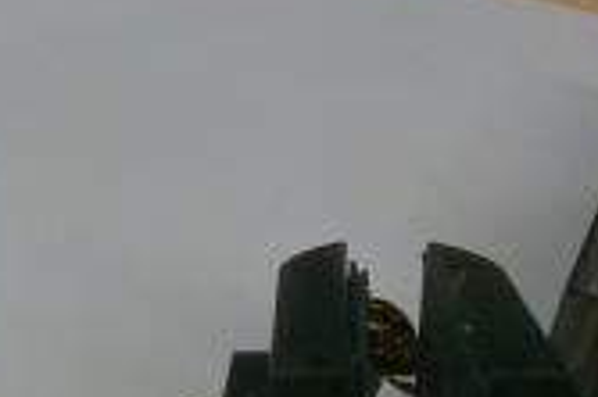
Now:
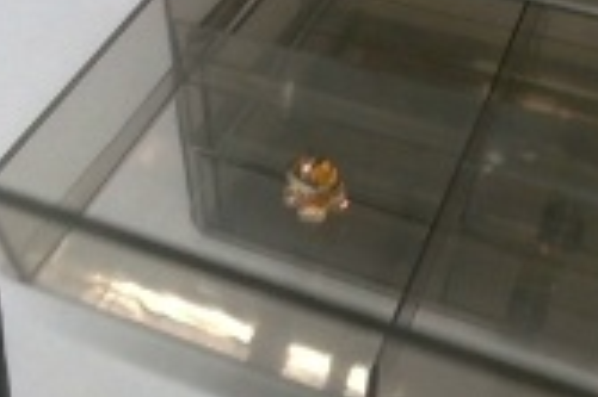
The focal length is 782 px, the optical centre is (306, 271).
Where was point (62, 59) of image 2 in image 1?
[298, 233]
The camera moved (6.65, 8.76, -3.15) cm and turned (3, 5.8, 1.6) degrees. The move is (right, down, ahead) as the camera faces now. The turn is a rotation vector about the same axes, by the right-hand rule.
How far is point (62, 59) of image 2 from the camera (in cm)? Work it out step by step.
Match in image 1: (298, 233)
Lens distortion: small
Corrected for the turn = (298, 233) rotated by (-3, -5.8, -1.6) degrees = (218, 275)
Parallax in y = 275 - 59 = 216 px
Pixels from centre = 275 - 271 = 4 px
Depth = (focal length × move down - pixels from centre × move ahead) / parallax = (782 × 8.76 - 4 × (-3.15)) / 216 = (6850.32 - (-12.6)) / 216 = 6862.92 / 216 = 31.8 cm
